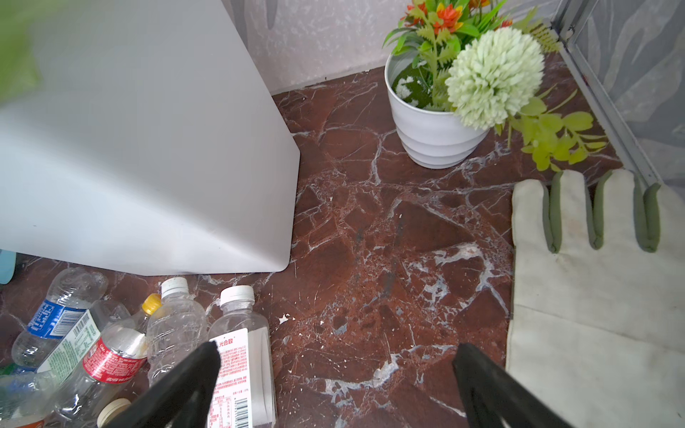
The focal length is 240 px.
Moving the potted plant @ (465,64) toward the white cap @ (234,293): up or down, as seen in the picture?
Down.

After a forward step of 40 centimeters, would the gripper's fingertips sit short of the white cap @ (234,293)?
No.

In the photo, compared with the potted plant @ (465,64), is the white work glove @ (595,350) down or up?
Down.

